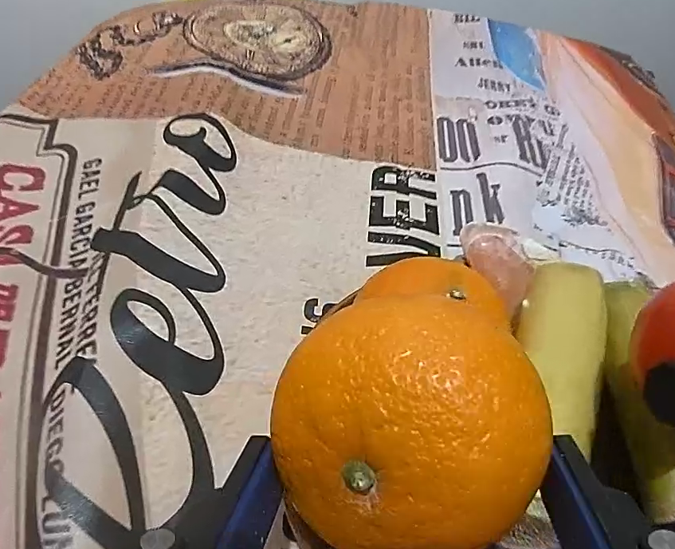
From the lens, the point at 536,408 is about 3.7 inches away.
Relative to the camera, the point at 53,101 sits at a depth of 12.2 inches.
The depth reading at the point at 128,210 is 9.6 inches.
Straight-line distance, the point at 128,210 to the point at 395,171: 6.5 inches.
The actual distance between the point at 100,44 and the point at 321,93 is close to 7.8 inches.
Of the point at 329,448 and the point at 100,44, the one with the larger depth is the point at 100,44.
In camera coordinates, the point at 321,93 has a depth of 14.1 inches.
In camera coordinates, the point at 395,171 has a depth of 12.2 inches.
